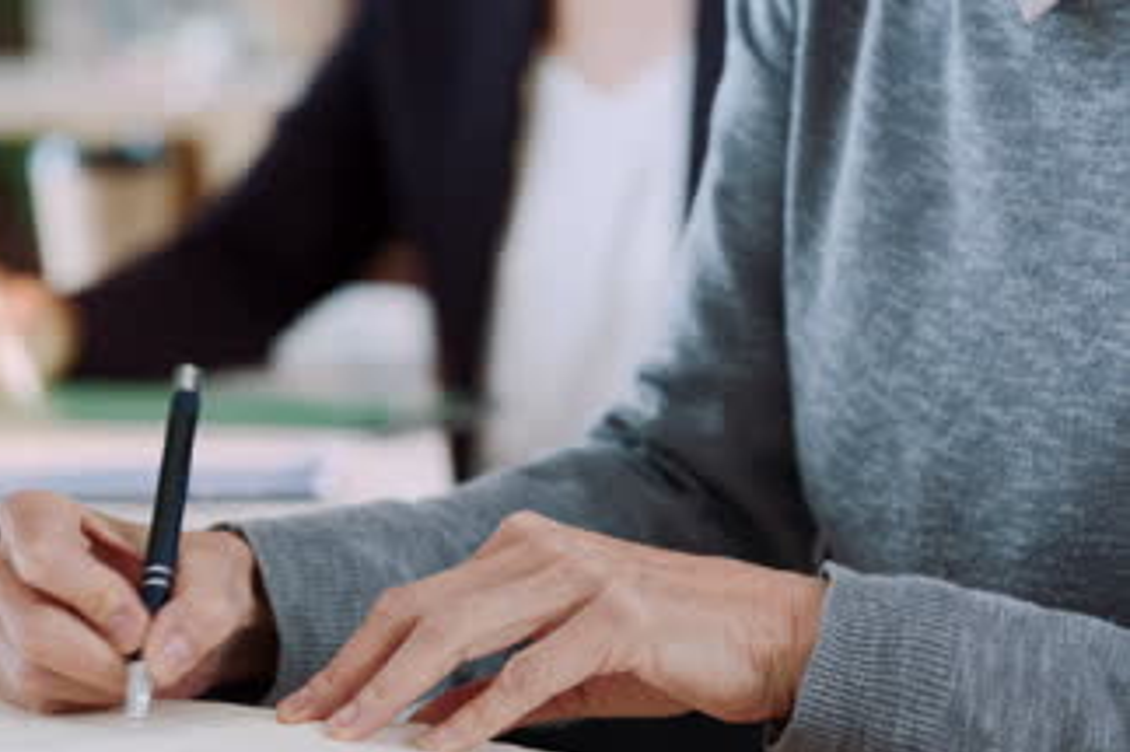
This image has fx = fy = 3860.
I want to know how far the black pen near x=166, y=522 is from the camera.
Approximately 129.8 centimeters.
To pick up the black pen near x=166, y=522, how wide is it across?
Approximately 0.9 centimeters.
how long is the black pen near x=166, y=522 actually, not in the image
Approximately 11.9 centimeters.
